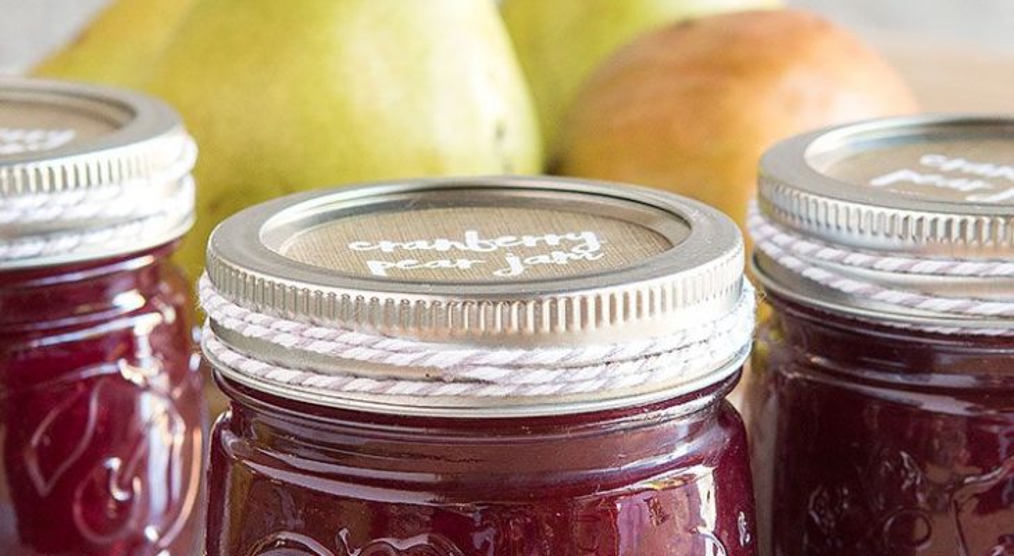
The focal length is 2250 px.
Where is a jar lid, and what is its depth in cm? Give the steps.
Position in the image: (475, 274)
Edge pixels: (209, 282), (742, 270)
Size in the image = sqrt((742 - 209)^2 + (282 - 270)^2) = 533 px
Physical size ≈ 7.2 cm
Distance = focal length * physical size / size in the image = 2250 * 7.2 / 533 = 30.4 cm
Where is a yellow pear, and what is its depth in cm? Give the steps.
Position in the image: (721, 102)
Edge pixels: (563, 143), (885, 63)
Size in the image = sqrt((885 - 563)^2 + (143 - 63)^2) = 332 px
Physical size ≈ 7.2 cm
Distance = focal length * physical size / size in the image = 2250 * 7.2 / 332 = 48.8 cm
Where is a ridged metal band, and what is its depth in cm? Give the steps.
Position in the image: (491, 303)
Edge pixels: (207, 270), (741, 278)
Size in the image = sqrt((741 - 207)^2 + (278 - 270)^2) = 534 px
Physical size ≈ 6.8 cm
Distance = focal length * physical size / size in the image = 2250 * 6.8 / 534 = 28.7 cm
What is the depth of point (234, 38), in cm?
48.9
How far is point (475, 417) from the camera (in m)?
0.28
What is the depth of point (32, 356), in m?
0.37
